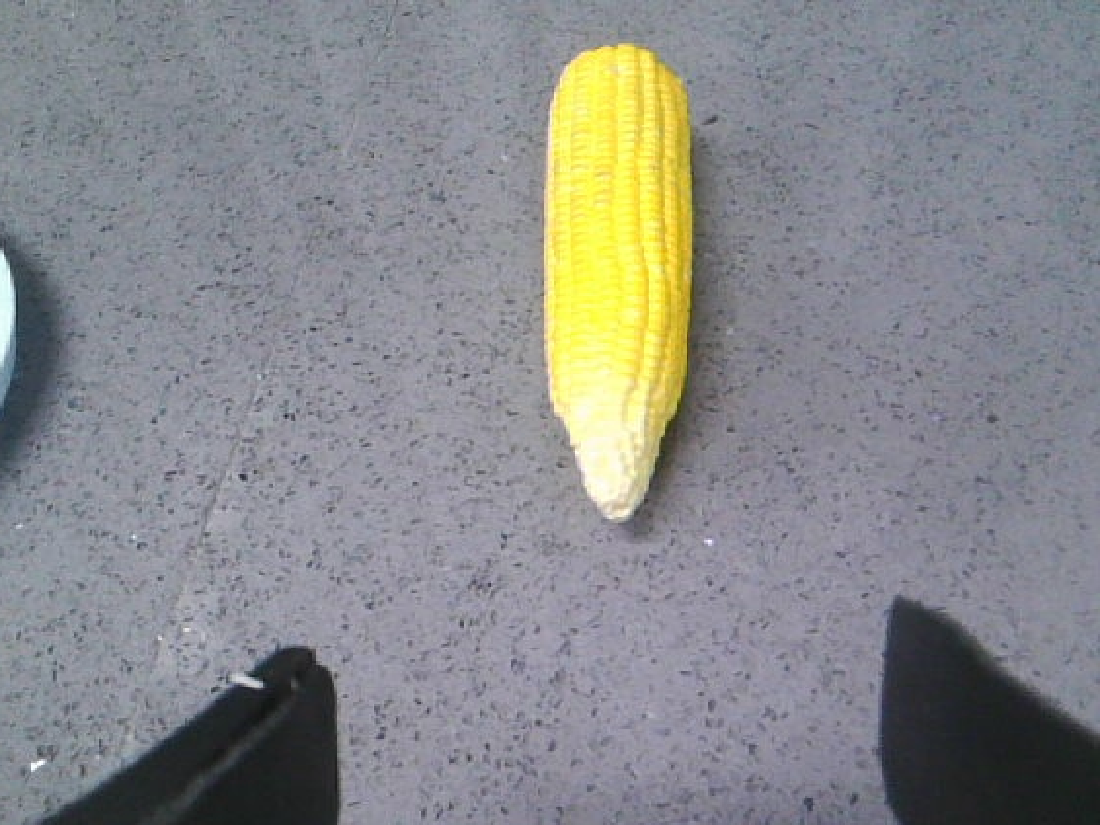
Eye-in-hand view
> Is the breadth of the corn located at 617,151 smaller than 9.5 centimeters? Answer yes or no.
Yes
